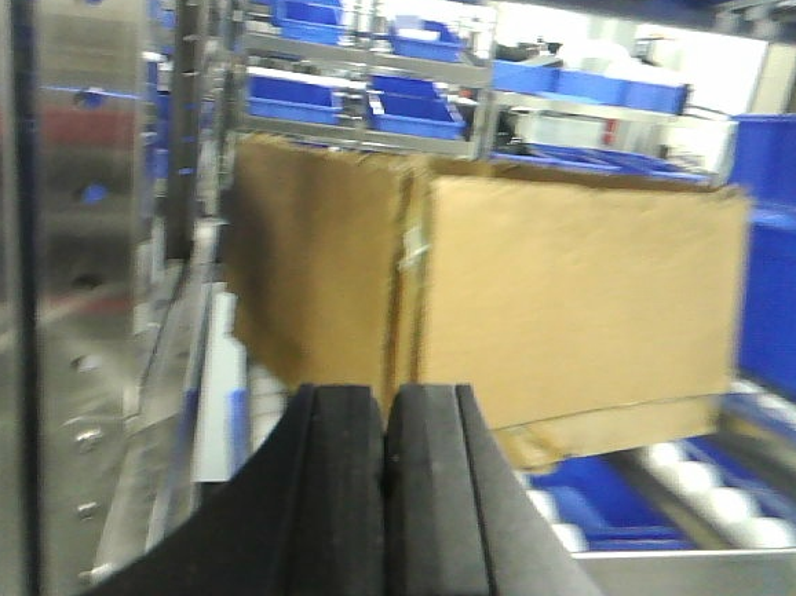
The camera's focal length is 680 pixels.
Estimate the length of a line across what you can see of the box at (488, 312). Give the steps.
Actual size ≈ 44.6 cm
Edges: (227, 284), (735, 340)
Size in the image = sqrt((735 - 227)^2 + (340 - 284)^2) = 511 px
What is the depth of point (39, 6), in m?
0.307
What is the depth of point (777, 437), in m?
0.516
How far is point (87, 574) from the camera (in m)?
0.327
